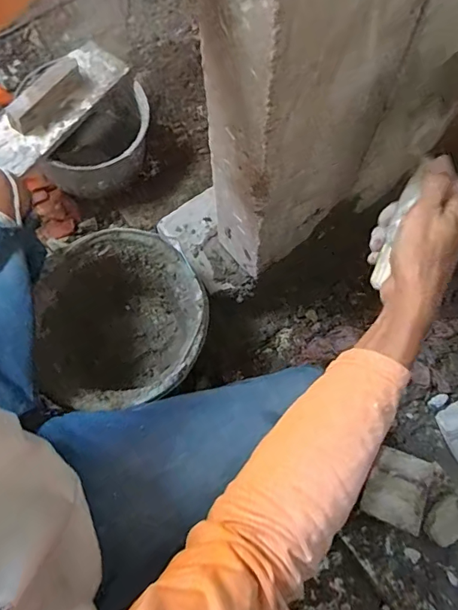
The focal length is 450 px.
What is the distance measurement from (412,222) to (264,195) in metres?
0.176

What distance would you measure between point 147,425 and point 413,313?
1.040 ft

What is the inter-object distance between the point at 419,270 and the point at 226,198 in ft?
0.958

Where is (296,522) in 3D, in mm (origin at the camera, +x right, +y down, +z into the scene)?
(52, 166, 350)

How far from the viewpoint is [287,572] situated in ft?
1.130

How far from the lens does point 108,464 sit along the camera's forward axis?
1.648 feet

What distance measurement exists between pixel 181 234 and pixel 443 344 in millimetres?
492

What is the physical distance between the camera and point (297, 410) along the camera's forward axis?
41.1 centimetres

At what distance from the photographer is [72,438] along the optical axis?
0.513 m

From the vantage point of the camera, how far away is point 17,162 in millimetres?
752

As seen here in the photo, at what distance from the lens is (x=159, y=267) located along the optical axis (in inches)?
28.91

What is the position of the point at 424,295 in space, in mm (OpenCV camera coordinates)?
(170, -9, 389)

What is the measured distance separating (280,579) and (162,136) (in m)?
0.905

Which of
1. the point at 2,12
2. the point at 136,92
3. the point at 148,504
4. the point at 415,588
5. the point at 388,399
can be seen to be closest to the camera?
the point at 2,12

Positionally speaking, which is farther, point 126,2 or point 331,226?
point 126,2

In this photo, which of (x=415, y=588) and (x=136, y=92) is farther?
(x=136, y=92)

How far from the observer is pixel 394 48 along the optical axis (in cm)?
44.4

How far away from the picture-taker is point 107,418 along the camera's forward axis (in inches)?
21.32

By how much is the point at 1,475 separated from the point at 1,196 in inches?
15.53

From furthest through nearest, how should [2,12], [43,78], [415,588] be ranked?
[43,78] > [415,588] > [2,12]

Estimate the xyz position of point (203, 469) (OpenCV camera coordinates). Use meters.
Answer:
(-0.026, 0.172, 0.485)

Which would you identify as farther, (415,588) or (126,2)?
(126,2)

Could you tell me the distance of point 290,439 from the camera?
0.391 m
